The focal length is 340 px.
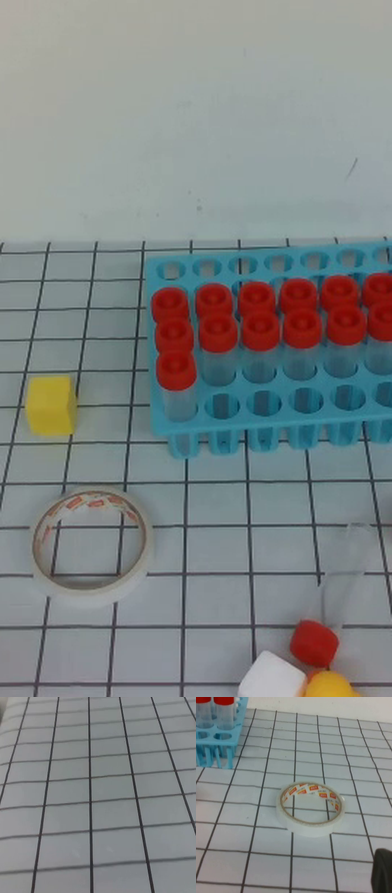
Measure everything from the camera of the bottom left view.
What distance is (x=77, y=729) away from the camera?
521mm

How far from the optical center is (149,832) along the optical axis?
349 millimetres

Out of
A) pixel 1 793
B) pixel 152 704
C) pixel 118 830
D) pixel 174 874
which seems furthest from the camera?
pixel 152 704

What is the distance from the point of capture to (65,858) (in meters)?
0.333

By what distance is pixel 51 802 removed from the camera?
0.396 m

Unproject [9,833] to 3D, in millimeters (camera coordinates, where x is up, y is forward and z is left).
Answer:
(-40, 364, 92)

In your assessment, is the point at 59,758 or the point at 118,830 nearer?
the point at 118,830

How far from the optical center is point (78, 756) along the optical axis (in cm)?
46.4

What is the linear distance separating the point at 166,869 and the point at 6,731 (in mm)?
343

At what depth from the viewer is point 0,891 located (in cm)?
31.2

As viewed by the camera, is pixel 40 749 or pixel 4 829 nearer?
pixel 4 829

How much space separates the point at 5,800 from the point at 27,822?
48 millimetres

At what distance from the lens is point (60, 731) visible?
0.519m

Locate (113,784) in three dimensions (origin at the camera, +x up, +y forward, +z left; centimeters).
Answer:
(1.3, 41.2, -1.9)

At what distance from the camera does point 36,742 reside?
0.499 m

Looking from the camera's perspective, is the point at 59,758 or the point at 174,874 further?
the point at 59,758

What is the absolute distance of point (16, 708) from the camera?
1.940 feet

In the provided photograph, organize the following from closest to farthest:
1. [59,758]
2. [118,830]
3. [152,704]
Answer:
1. [118,830]
2. [59,758]
3. [152,704]

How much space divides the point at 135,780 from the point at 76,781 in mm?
71

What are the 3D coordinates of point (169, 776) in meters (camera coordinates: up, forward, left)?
(0.022, 0.413, -0.087)

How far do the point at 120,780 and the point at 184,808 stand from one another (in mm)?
88

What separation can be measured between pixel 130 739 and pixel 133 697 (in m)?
0.135

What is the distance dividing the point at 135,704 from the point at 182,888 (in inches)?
13.93
